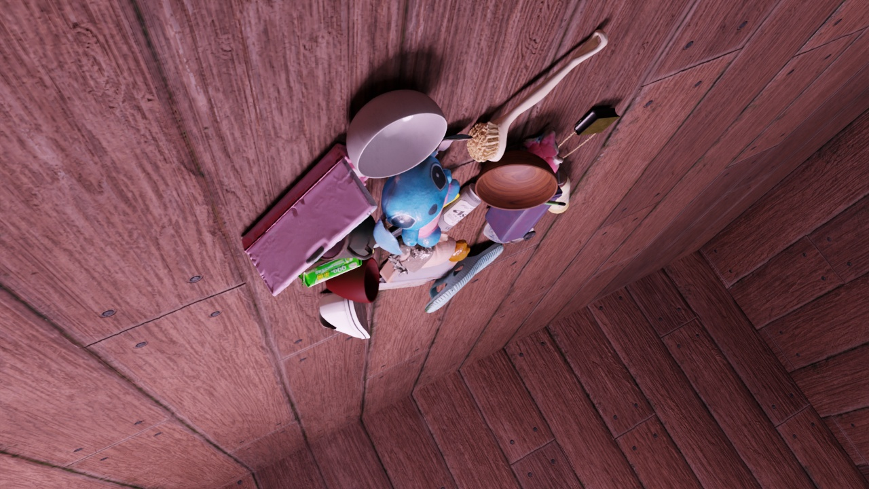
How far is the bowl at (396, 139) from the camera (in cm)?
81.8
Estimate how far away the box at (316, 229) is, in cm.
90.4
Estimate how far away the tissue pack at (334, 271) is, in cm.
108.3
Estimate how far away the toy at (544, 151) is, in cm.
115.8
